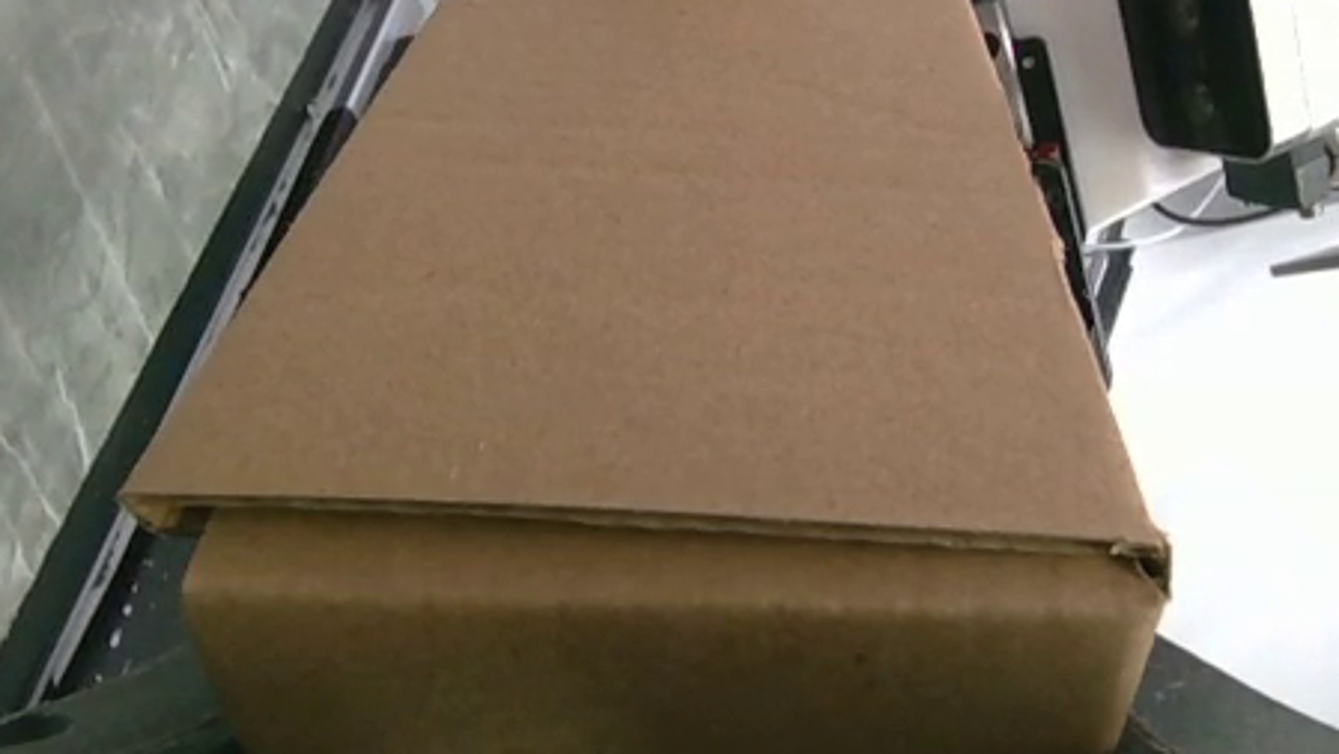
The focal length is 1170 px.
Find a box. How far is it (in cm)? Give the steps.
Location: (675, 579)
Edges: (144, 518), (1146, 518)
Span in the image = 1146 - 144 = 1002 px
Real span ≈ 5.9 cm
Depth = focal length · real span / span in the image = 1170 · 5.9 / 1002 = 6.9 cm
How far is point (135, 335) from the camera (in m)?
0.385
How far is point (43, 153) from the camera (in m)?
0.357
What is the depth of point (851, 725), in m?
0.072
